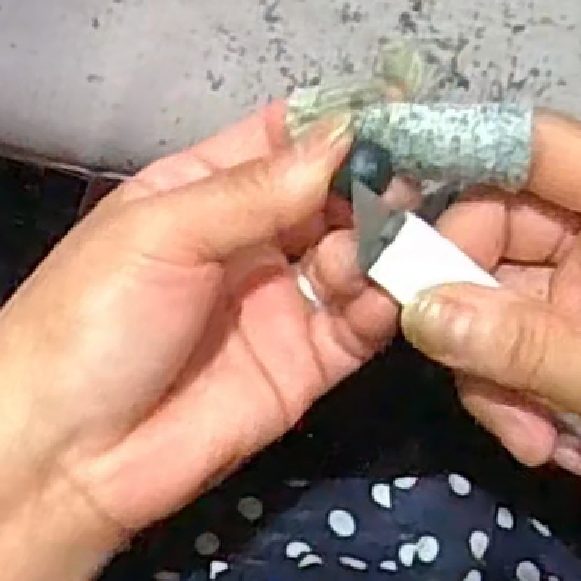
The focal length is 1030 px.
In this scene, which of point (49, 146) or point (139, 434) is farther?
point (49, 146)

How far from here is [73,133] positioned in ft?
1.065

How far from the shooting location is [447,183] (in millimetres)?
257

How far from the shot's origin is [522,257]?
0.898 feet

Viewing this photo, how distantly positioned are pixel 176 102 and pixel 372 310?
0.105 metres

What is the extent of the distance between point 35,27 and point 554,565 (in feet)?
0.796

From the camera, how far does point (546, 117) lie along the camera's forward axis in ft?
0.808

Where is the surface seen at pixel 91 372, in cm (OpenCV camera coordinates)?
(-4.5, 1.8, 23.5)

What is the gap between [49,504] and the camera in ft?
0.799

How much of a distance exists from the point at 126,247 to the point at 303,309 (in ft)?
0.202

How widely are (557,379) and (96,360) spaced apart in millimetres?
104

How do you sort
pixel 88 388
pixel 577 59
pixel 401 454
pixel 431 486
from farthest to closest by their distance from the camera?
1. pixel 401 454
2. pixel 431 486
3. pixel 577 59
4. pixel 88 388

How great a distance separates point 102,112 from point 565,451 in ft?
0.558

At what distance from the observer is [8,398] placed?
23.7 centimetres

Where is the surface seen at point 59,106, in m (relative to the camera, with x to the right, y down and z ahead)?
(-0.073, -0.058, 0.324)

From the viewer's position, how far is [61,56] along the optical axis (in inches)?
12.73

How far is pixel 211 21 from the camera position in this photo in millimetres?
317

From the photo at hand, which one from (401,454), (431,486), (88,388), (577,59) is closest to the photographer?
(88,388)

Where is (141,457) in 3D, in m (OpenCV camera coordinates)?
(-0.035, 0.039, 0.245)

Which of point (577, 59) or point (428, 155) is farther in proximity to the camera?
point (577, 59)

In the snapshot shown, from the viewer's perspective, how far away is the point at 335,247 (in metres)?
0.245

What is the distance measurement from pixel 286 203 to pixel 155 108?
0.287 feet
